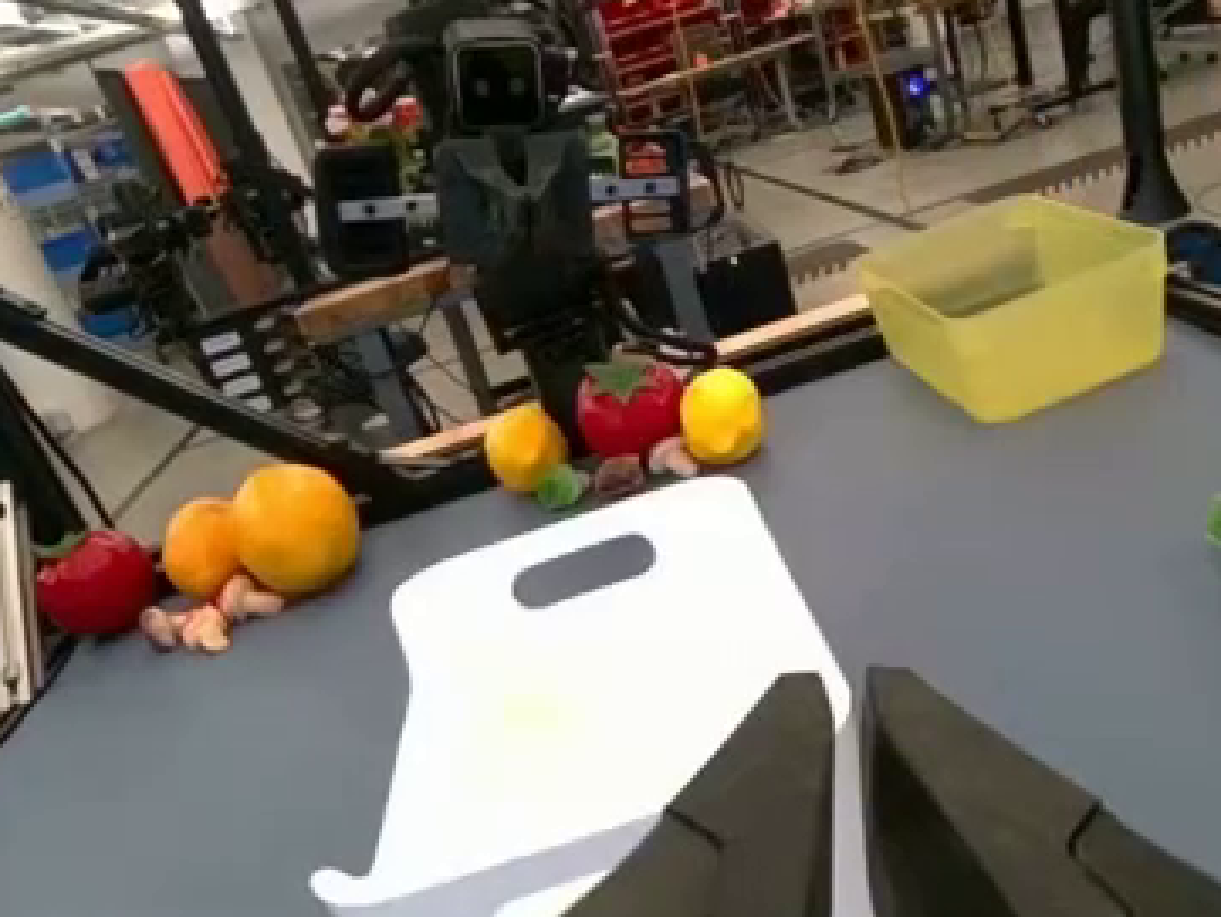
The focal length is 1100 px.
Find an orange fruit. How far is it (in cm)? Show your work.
Pixel: (295, 512)
Opposite edges: (297, 465), (297, 593)
Apparent span = 593 - 465 = 128 px
Actual span ≈ 7.5 cm
Depth = focal length · actual span / apparent span = 1100 · 7.5 / 128 = 64.5 cm
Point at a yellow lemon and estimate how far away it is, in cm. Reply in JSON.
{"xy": [725, 414], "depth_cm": 60.9}
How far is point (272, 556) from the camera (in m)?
0.618
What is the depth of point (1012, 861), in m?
0.067
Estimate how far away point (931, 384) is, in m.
0.636
